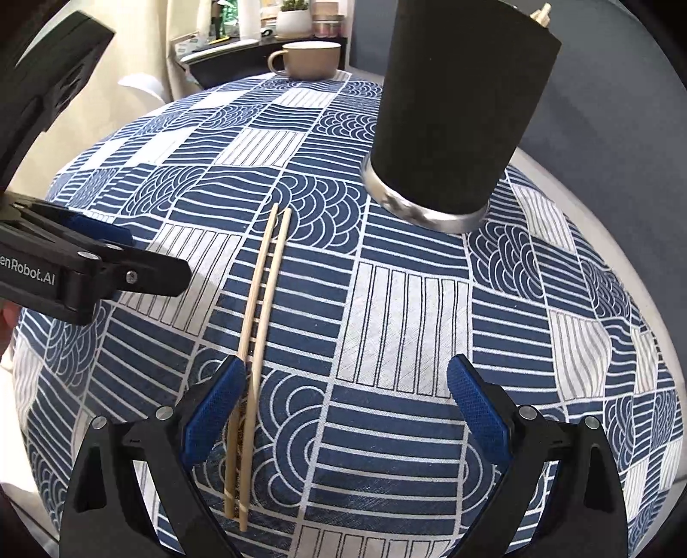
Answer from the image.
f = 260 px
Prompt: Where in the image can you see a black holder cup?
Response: column 455, row 112

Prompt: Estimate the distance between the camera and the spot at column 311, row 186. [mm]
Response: 194 millimetres

